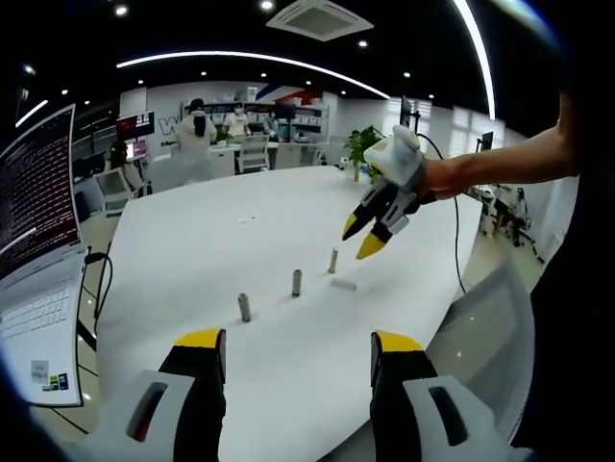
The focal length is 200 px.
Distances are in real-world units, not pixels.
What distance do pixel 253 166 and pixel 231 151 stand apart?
17.72 inches

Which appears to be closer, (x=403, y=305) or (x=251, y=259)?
(x=403, y=305)

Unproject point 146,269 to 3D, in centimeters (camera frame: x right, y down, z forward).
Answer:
(-37.7, 7.1, 38.3)

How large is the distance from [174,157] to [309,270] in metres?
1.201

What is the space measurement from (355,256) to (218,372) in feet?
1.475

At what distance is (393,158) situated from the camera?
0.228m

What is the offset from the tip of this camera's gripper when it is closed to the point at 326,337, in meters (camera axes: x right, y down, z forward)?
(0.034, 0.095, 0.177)

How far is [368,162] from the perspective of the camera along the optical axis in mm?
261

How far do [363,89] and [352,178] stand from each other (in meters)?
6.354

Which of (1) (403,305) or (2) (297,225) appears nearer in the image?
(1) (403,305)

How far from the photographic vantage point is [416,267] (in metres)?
0.461

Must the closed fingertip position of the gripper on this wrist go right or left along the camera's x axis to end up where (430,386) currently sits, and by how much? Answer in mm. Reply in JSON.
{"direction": "right", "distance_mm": 43}

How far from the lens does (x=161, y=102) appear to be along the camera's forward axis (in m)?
3.574

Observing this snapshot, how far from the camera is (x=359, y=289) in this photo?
390 mm

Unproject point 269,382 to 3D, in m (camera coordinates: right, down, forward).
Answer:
(-0.044, 0.191, 0.221)

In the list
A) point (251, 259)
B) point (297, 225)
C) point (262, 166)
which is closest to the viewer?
point (251, 259)

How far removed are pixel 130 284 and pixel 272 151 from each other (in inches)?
129.46

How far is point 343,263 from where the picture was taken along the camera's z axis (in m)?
0.464

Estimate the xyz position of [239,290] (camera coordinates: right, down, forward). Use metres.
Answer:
(-0.120, 0.097, 0.369)

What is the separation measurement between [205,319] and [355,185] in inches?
39.42

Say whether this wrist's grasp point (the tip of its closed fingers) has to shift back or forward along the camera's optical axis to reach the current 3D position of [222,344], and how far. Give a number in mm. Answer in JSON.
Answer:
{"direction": "back", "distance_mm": 24}

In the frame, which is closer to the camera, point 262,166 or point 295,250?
point 295,250

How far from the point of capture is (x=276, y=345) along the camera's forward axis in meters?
0.275

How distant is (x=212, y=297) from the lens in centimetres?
34.3

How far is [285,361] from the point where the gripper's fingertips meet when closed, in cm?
18.1

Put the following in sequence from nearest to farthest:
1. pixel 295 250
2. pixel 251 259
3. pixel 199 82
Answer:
pixel 251 259 < pixel 295 250 < pixel 199 82

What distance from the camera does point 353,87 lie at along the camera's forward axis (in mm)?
5229
